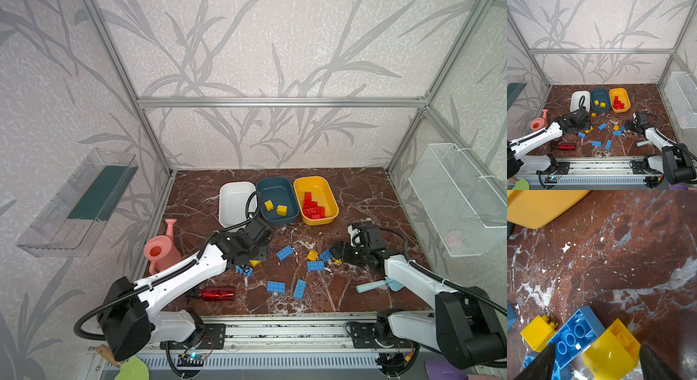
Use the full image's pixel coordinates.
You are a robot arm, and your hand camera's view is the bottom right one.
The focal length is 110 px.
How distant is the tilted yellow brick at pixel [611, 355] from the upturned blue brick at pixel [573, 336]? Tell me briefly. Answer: Just about 46 millimeters.
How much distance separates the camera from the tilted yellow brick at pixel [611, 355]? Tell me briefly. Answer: I'd estimate 86 millimeters.
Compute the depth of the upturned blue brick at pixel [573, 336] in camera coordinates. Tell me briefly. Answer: Close to 114 millimeters.
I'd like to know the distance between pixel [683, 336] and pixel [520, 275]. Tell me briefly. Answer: Estimated: 232 millimeters.
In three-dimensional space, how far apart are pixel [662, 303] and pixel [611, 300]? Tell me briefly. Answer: About 48 millimeters.
